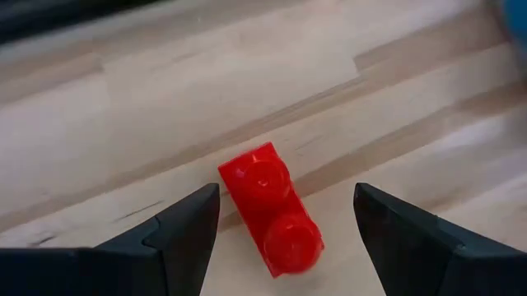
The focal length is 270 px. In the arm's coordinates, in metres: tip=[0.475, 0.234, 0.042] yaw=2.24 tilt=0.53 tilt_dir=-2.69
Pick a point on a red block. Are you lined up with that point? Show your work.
Red block: at (284, 230)
Where the gripper would land: (285, 196)
Error right in the picture ≈ 0.000 m
Error up in the picture ≈ -0.015 m
Picture right, in the arm's axes = (cos(yaw), sin(yaw)) = (cos(2.24), sin(2.24)) = (-0.620, 0.784)
Picture up, in the arm's axes = (-sin(yaw), cos(yaw)) = (-0.784, -0.620)
Move = error right * picture right + error up * picture up = 0.000 * (-0.620, 0.784) + (-0.015) * (-0.784, -0.620) = (0.012, 0.009) m
Goal = tip + move = (0.475, 0.234) + (0.012, 0.009) = (0.487, 0.243) m
Length of the move = sqrt(0.012^2 + 0.009^2) = 0.015 m
Lined up (within 0.02 m)? 0.015 < 0.02, so yes
